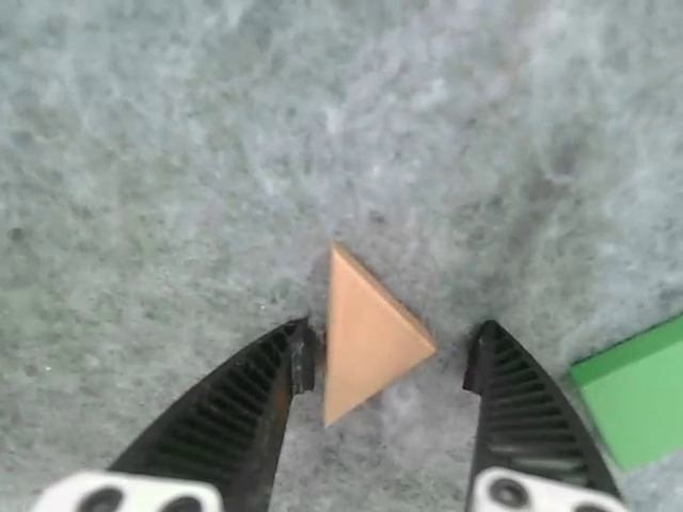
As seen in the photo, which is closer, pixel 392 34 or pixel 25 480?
pixel 392 34

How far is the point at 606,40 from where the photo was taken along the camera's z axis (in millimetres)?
89

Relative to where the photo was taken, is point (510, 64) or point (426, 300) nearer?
point (510, 64)

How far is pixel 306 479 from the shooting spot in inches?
5.56

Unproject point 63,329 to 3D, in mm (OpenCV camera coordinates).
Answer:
(-69, 17, 115)

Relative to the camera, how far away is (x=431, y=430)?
132 mm

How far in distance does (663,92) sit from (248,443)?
103 mm

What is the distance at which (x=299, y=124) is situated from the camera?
95mm

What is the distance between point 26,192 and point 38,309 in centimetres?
2.9

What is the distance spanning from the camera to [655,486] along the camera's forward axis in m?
0.144

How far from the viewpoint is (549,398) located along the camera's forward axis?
0.095 m

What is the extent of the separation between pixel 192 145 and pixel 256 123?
0.046ft

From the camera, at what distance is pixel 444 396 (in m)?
0.127

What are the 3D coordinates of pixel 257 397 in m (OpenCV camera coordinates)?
(-0.019, 0.029, 0.098)

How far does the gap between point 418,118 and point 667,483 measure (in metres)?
0.135

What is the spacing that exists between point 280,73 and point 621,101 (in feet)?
0.217

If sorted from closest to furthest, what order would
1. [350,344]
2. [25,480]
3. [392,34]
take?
[392,34], [350,344], [25,480]

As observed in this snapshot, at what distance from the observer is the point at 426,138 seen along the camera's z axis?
0.096 metres

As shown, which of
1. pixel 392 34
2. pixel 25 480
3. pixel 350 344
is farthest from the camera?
pixel 25 480

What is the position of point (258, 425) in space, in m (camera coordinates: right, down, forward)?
(-0.017, 0.032, 0.091)

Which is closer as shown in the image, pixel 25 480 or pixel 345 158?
pixel 345 158

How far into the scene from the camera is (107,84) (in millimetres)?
91

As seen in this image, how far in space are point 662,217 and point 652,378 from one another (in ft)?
0.133
